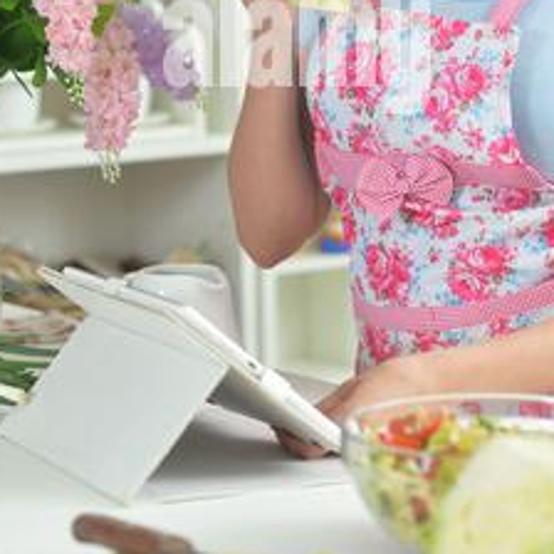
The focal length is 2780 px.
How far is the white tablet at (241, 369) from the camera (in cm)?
183.8
